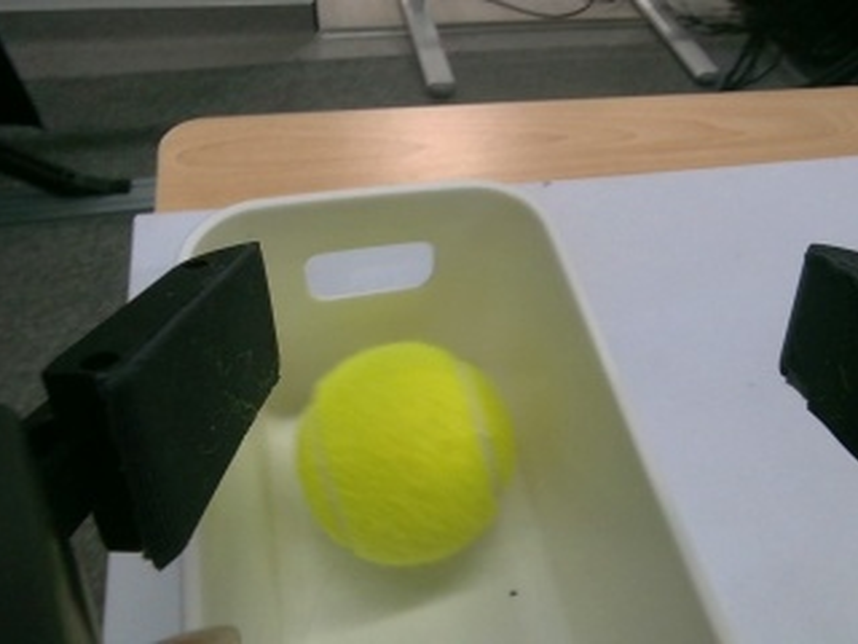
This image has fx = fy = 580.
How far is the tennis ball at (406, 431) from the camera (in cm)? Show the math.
Actual span ≈ 6.3 cm
Opposite edges: (406, 344), (406, 564)
Apparent span = 564 − 344 = 220 px
Distance = focal length × actual span ÷ apparent span = 580 × 6.3 ÷ 220 = 16.6 cm
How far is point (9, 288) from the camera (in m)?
1.02
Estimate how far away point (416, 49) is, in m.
1.58
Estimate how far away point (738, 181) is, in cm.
34.7
